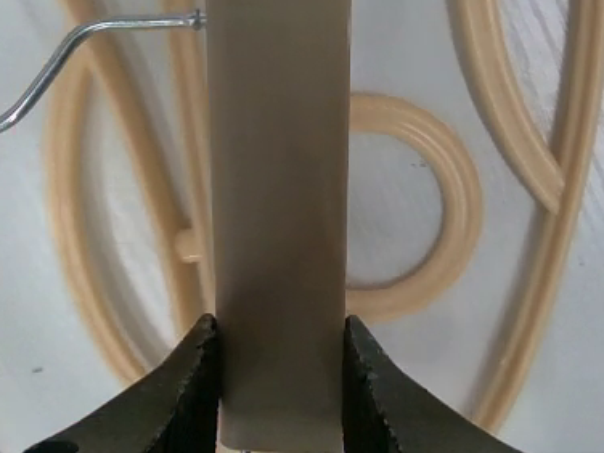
Query: How much farther away does the surface at (556, 270) sit than the surface at (212, 365)?
Result: 5.7 cm.
Query: How far into the scene is the surface at (196, 307), counting from the camera?
Result: The surface at (196, 307) sits about 19.5 cm away.
Query: Quick check: how far is the surface at (580, 318) from the surface at (405, 322)?
Result: They're about 5.0 cm apart.
Query: how about the surface at (405, 322), is it farther than 10 cm from the camera
Yes or no?
Result: Yes
Query: How far into the scene is the surface at (53, 333), counting from the camera?
Result: 20.7 cm.
Query: Checking: how far is the surface at (580, 318) from my camera right now?
Result: Approximately 18.0 cm.
